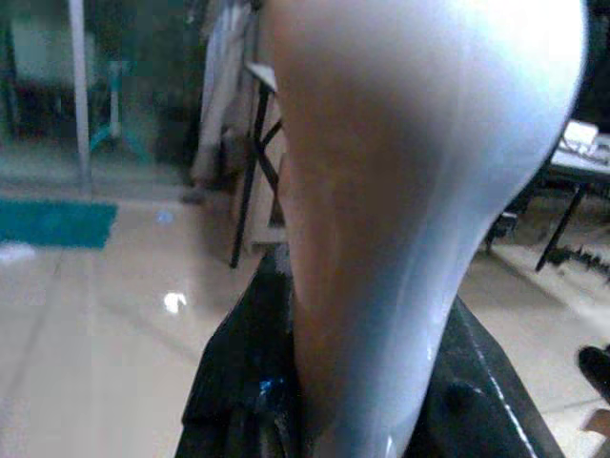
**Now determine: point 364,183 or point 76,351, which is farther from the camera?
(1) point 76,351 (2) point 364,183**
1

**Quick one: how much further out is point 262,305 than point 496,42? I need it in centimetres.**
2.2 cm

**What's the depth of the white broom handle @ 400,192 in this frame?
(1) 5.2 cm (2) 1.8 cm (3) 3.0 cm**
1

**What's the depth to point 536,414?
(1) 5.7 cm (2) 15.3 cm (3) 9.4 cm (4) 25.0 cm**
1

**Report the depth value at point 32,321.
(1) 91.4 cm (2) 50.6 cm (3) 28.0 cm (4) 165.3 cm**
1

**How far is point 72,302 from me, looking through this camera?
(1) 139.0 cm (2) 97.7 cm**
2

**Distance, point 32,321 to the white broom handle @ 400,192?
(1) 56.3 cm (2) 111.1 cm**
2

